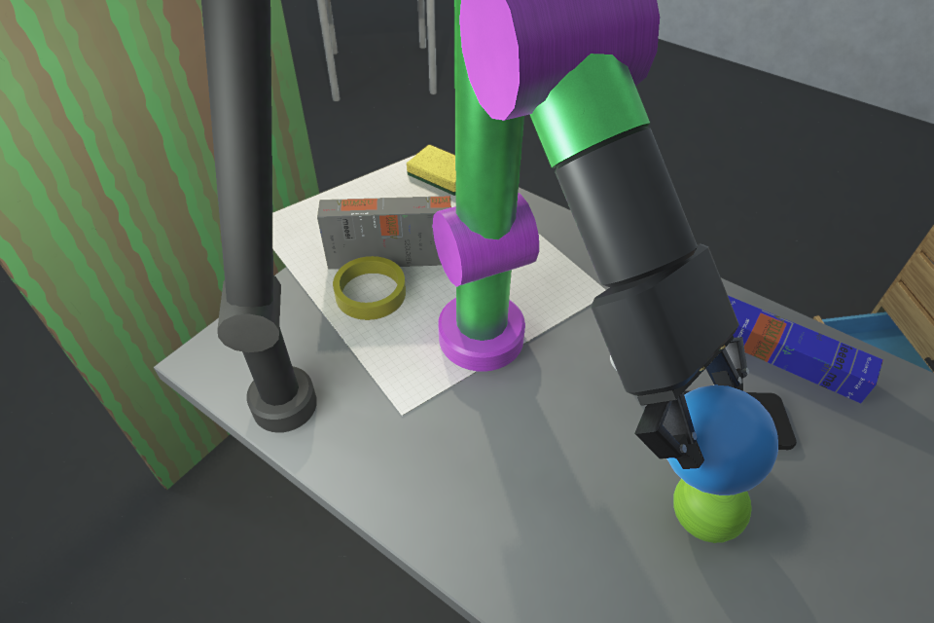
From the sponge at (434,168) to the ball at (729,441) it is 73.3 centimetres.
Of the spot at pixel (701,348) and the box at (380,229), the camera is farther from the box at (380,229).
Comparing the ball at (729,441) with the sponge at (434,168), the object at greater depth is the sponge.
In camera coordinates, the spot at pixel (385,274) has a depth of 88.9 centimetres.
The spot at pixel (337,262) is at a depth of 88.9 centimetres.
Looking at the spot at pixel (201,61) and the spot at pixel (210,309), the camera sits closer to the spot at pixel (201,61).
